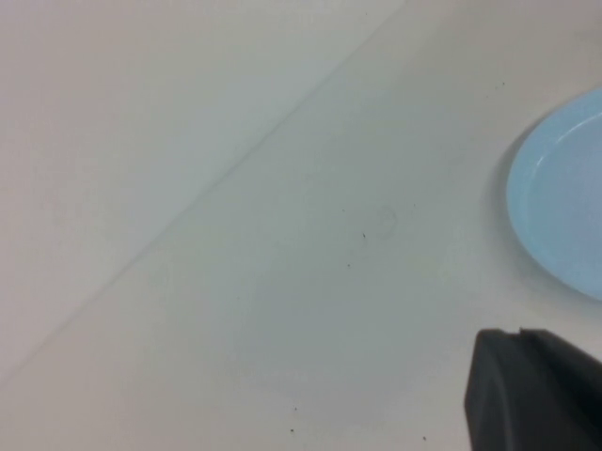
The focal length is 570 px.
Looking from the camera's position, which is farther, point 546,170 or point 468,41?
point 468,41

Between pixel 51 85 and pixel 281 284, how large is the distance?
22.3cm

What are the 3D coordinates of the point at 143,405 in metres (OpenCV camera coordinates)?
(-0.114, 0.130, 0.431)

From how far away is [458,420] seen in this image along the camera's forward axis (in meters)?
0.339

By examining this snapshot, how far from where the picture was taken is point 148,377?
444 mm

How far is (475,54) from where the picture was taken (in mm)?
505

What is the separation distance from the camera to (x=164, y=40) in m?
0.445

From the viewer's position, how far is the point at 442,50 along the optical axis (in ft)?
1.714

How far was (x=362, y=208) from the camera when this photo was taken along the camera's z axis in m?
0.456

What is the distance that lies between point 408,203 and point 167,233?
223 mm

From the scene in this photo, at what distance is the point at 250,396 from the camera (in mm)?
400

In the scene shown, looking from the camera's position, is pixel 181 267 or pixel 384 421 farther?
pixel 181 267

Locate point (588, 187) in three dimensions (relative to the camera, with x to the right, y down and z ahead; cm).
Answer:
(19.9, -3.1, 39.0)

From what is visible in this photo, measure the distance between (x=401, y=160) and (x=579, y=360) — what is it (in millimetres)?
381

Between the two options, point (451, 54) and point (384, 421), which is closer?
point (384, 421)

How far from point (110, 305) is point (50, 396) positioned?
0.086m

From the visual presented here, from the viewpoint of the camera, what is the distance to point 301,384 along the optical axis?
390 mm

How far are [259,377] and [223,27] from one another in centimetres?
27.9

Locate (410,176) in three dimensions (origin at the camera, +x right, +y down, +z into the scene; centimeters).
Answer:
(9.2, -4.6, 45.6)

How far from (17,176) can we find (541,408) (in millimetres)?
434

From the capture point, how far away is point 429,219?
42.7 centimetres
